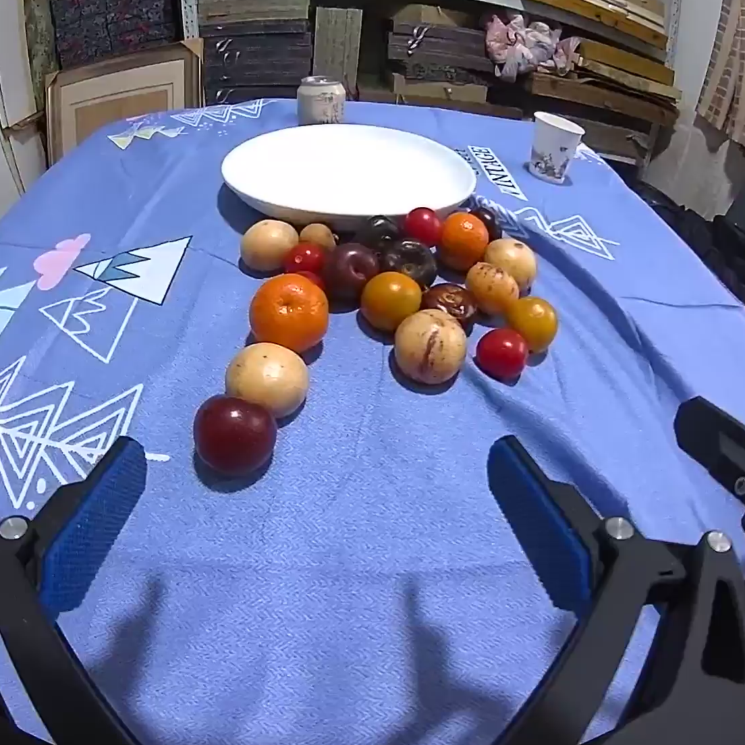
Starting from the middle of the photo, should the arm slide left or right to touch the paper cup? right
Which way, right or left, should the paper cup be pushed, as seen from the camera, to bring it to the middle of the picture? left
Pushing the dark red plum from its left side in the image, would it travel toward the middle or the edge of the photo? the middle
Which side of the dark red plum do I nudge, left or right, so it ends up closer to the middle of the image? left
